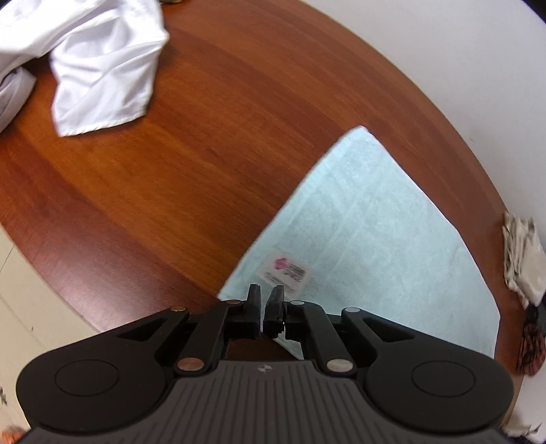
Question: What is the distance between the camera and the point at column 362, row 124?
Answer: Around 0.326 metres.

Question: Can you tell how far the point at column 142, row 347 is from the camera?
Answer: Close to 0.063 metres.

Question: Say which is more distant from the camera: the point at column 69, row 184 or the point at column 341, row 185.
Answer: The point at column 341, row 185 is the more distant one.

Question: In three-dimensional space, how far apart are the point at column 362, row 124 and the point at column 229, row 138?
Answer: Just about 0.203 metres.

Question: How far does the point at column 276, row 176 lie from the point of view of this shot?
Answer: 0.253 metres or so.

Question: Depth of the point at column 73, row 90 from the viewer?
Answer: 0.173 metres from the camera.

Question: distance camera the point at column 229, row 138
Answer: Approximately 0.246 metres.

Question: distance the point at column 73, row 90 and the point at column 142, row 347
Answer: About 0.264 metres, straight-line.

